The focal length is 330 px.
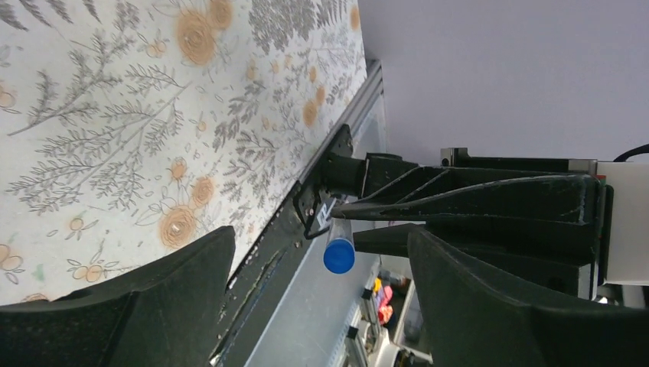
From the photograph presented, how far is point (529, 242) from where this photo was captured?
0.161 meters

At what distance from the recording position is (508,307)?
6.6 centimetres

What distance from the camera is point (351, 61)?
591mm

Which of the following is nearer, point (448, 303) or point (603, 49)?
point (448, 303)

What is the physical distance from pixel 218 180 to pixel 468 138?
62.7cm

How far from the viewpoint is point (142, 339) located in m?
0.073

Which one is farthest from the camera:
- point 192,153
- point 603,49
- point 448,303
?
point 603,49

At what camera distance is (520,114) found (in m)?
0.679

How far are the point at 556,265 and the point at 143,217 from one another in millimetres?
287

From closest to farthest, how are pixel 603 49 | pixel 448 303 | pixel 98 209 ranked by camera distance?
1. pixel 448 303
2. pixel 98 209
3. pixel 603 49

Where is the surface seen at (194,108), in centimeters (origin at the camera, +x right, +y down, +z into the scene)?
(-12.2, -7.2, 30.2)

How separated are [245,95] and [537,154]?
670mm

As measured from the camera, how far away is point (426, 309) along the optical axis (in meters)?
0.119

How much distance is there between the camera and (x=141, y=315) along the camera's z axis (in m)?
0.072

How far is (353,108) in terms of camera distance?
2.064ft

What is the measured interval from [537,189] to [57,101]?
28.1 cm

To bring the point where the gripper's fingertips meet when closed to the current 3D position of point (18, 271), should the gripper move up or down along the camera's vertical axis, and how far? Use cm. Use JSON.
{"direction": "down", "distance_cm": 3.4}

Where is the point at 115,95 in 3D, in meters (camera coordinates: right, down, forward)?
(-0.153, -0.067, 0.237)

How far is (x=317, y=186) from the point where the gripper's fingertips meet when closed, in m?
0.384

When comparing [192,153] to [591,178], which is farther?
[192,153]

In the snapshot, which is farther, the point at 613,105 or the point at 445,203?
the point at 613,105

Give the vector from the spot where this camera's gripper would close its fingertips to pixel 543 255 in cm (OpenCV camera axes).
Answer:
(10.7, 1.4, 0.7)

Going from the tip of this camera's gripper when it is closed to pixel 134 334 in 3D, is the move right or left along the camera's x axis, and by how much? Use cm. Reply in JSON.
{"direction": "left", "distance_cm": 3.9}

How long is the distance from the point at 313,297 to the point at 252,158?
0.334 m

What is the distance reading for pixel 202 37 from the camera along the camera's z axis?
29.6 cm

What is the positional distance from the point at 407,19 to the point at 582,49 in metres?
0.305

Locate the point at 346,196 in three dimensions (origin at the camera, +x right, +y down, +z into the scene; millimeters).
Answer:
(37, 18, 617)
